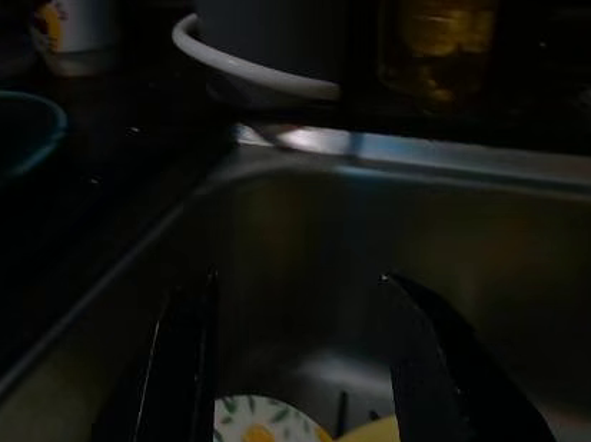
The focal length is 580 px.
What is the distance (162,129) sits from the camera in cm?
39.3

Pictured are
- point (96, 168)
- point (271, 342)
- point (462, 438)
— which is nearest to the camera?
point (462, 438)

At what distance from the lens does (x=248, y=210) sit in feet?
1.303

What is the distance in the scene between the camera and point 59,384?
26.4cm

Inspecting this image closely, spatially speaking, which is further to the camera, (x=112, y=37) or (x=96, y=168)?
(x=112, y=37)

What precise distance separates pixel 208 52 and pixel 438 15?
0.535 ft

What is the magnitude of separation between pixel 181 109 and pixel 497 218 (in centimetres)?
23.5

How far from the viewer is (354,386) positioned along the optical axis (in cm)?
45.8

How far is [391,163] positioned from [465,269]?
0.289 feet

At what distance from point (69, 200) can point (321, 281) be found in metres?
0.191

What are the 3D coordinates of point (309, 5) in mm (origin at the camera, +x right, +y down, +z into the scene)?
(9, -144, 382)

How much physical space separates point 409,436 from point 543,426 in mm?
21

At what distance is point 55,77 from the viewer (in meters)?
0.497

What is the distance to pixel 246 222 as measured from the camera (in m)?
0.397

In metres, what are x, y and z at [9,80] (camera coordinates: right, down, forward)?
(-0.247, -0.121, 0.478)

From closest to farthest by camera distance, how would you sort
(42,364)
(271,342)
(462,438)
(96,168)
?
(462,438) < (42,364) < (96,168) < (271,342)

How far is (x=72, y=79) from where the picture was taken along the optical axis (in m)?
0.492

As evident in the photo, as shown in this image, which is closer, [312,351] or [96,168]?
[96,168]

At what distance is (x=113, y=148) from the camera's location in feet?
1.210

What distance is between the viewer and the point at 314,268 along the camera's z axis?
420 millimetres

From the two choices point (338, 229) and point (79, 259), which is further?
point (338, 229)

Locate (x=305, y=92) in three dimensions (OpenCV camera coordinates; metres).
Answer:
(0.006, -0.087, 0.388)

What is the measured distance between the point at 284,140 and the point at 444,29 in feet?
0.449
